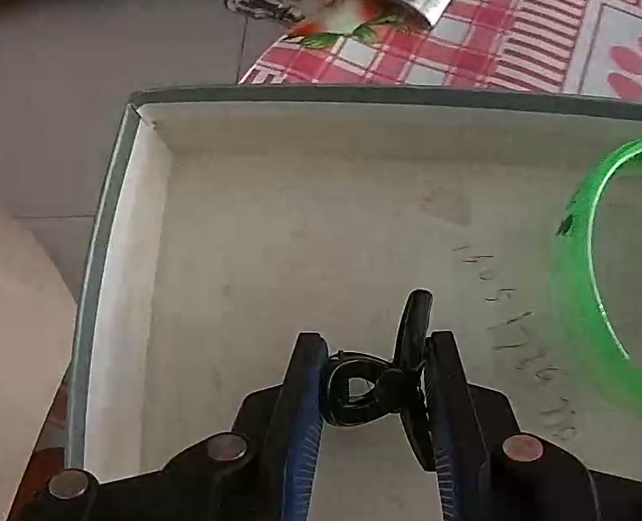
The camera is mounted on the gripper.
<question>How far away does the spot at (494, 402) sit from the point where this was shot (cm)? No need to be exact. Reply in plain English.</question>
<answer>The camera sees the spot at (494, 402) at a depth of 9 centimetres.</answer>
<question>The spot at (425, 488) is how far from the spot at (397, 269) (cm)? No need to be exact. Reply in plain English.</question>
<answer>The spot at (425, 488) lies at a distance from the spot at (397, 269) of about 6 centimetres.</answer>
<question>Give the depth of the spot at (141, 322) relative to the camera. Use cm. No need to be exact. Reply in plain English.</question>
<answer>The distance between the lens and the spot at (141, 322) is 14 centimetres.</answer>
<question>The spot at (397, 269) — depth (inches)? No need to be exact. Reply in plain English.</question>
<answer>The spot at (397, 269) is at a depth of 6 inches.</answer>
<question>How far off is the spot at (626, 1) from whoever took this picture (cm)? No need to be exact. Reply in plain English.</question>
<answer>The range from the camera to the spot at (626, 1) is 17 centimetres.</answer>
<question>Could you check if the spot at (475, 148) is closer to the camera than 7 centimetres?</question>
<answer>No.</answer>
